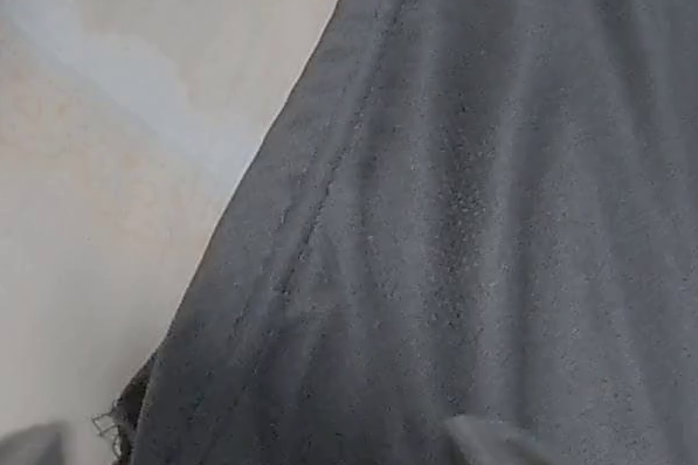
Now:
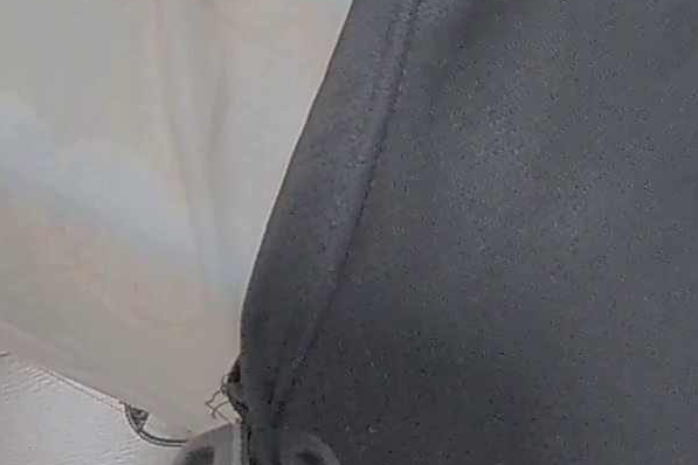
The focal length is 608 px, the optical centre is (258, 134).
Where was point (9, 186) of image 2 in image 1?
out of view
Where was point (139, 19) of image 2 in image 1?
out of view
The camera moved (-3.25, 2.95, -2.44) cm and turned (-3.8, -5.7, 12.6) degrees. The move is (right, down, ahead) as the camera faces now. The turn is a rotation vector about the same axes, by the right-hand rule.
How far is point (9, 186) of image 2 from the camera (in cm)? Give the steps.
In image 1: out of view, so can't triangulate
Estimated depth ≈ 13.0 cm
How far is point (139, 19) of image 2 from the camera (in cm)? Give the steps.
In image 1: out of view, so can't triangulate
Estimated depth ≈ 14.0 cm
